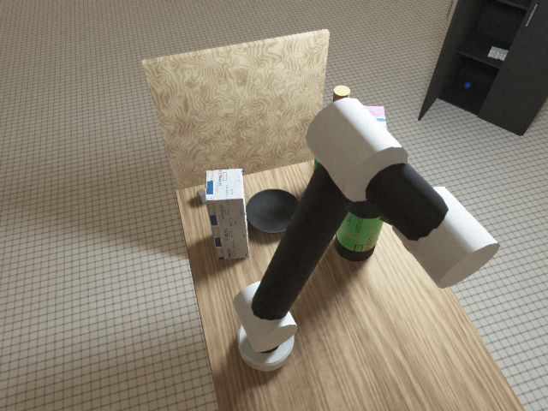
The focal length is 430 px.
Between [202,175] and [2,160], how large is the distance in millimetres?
1464

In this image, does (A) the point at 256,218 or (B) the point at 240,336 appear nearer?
(B) the point at 240,336

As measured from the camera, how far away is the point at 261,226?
3.162 feet

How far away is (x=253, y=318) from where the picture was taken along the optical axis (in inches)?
26.34

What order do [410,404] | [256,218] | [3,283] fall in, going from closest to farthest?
[410,404] < [256,218] < [3,283]

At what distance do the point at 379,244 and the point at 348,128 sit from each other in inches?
21.44

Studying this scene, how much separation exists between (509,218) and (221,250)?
1698 mm

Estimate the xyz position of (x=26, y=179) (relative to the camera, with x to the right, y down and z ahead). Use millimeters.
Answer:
(-1290, -136, 2227)

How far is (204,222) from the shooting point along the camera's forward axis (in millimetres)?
980

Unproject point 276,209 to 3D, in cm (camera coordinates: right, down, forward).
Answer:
(0.7, 0.9, 99.7)

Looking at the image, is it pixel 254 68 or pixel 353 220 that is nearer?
pixel 353 220

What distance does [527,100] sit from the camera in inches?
88.67

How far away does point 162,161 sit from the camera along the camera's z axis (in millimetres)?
2300

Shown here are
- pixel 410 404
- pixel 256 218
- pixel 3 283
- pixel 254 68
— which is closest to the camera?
pixel 410 404

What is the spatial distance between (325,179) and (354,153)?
0.060m

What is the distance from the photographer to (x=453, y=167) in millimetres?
2260

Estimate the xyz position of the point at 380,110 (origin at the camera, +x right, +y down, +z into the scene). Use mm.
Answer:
(233, -209, 935)

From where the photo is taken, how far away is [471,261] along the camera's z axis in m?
0.454

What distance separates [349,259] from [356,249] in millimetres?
42

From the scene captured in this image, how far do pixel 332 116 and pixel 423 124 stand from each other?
2.191 metres

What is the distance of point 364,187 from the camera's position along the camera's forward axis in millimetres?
460

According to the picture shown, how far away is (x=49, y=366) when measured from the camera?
164.0cm
